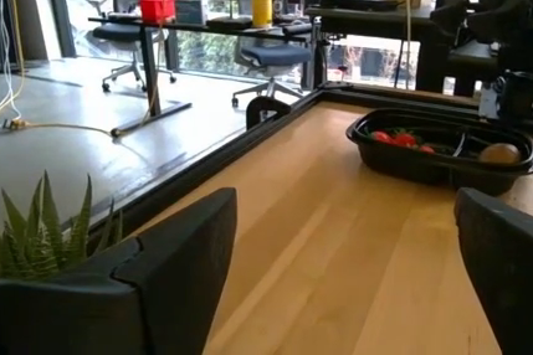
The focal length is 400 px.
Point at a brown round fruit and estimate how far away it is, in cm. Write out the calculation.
Pixel: (500, 152)
Endpoints: (480, 153), (519, 153)
Apparent size = 519 - 480 = 39 px
Actual size: about 4.5 cm
Distance = focal length * actual size / apparent size = 400 * 4.5 / 39 = 46.2 cm
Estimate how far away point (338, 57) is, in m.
3.024
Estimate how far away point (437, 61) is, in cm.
104.3
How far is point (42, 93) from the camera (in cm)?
324.5
